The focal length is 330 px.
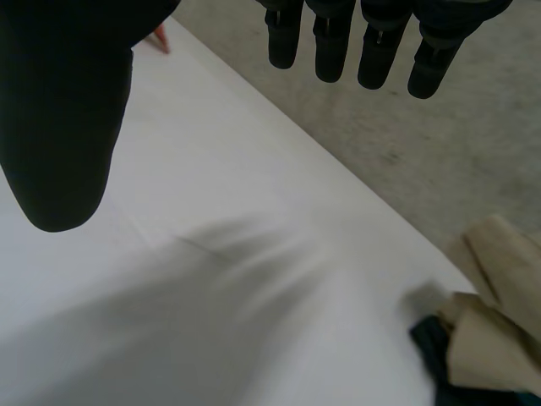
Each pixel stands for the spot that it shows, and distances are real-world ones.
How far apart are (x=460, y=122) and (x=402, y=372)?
48.2 centimetres

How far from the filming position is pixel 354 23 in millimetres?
650

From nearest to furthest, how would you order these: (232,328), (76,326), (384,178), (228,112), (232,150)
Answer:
(76,326)
(232,328)
(232,150)
(228,112)
(384,178)

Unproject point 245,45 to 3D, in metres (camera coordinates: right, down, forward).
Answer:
(-0.052, -0.367, 0.785)

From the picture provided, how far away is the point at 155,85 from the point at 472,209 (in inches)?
21.75

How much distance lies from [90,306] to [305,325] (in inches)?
5.44

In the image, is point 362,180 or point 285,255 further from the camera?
point 362,180

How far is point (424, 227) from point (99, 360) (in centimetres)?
61.1

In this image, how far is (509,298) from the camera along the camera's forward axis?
228mm

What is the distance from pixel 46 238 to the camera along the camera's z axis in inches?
6.69

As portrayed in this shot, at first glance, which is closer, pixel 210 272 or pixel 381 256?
pixel 210 272

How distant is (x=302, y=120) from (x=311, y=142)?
0.08 m

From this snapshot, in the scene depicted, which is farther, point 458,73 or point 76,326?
point 458,73

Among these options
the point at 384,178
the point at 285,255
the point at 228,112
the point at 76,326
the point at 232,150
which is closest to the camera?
the point at 76,326

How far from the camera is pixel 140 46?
1.665ft

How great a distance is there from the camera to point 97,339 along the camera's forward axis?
0.15 meters

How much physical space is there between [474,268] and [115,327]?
9.77 inches

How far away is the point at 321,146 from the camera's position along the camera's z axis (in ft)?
2.33

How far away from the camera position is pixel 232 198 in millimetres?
308

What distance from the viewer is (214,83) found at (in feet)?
1.92

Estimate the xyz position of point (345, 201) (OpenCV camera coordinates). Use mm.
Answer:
(115, 2, 496)

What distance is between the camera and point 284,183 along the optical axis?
411 millimetres

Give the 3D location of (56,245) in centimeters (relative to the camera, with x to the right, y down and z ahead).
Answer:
(-10.9, 2.3, 17.0)
